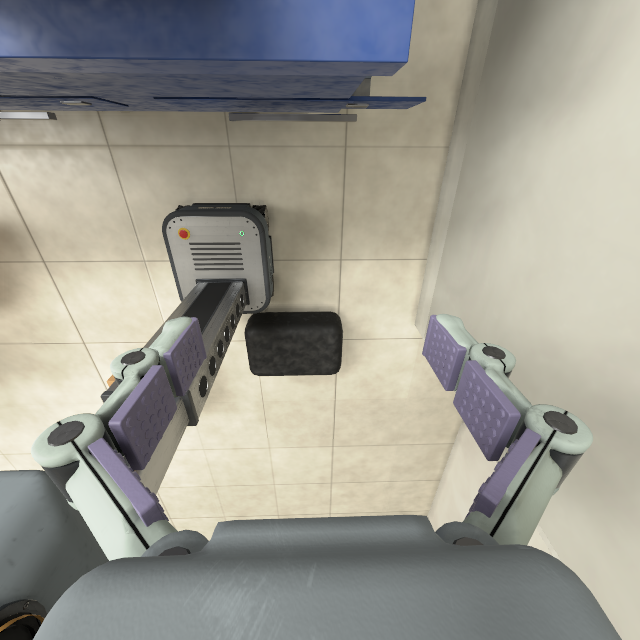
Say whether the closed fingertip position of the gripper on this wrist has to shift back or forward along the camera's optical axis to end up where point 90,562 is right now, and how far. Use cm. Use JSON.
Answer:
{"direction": "forward", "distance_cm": 19.7}

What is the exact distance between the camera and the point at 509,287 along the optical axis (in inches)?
33.83

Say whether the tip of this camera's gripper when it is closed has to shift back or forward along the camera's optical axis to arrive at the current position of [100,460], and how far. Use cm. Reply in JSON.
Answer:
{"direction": "back", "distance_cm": 6.9}

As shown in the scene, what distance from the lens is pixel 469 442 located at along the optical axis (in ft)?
6.76

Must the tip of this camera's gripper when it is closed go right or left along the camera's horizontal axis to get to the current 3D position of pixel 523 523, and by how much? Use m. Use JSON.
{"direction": "right", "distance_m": 0.047}

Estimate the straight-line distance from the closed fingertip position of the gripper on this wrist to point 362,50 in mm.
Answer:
405

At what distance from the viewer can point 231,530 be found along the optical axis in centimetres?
4.9

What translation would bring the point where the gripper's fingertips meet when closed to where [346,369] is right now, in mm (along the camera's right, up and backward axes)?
(173, -312, -1738)

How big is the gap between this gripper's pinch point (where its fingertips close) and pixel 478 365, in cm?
7.0

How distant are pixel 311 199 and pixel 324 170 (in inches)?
5.28

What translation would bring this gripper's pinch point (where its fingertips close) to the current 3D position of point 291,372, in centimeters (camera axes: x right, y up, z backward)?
(-15.4, -28.0, -145.4)

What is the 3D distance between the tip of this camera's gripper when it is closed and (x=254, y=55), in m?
0.40

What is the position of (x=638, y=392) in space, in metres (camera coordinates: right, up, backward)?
(0.572, -0.130, -0.522)

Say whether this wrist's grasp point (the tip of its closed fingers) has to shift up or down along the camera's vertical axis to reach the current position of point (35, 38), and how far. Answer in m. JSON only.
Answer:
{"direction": "up", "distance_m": 0.339}

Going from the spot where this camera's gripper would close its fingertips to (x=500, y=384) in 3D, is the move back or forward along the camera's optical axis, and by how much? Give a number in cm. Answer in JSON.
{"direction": "back", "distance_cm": 4.5}

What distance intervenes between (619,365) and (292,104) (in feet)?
3.23

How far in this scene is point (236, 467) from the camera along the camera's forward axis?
2363 millimetres

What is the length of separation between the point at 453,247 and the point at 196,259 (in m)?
1.07

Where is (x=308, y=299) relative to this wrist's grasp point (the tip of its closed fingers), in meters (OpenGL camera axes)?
(-0.062, 0.121, -1.476)

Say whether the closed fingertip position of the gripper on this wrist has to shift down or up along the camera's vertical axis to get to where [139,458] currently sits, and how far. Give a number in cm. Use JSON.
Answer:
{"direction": "down", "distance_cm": 3.5}
